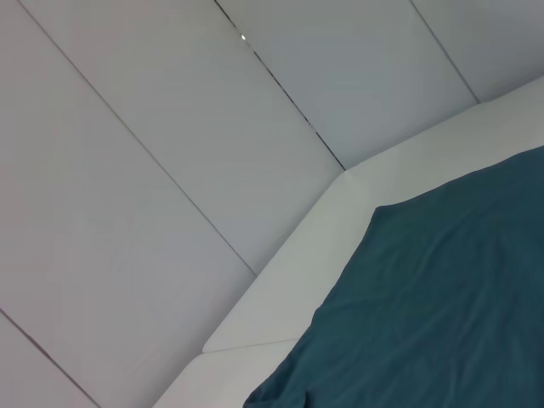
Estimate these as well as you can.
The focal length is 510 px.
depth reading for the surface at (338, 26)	1034 millimeters.
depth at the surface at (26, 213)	880 millimeters.
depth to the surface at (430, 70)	987 millimeters.
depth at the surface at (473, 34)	900 millimeters.
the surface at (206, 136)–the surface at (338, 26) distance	349 millimeters.
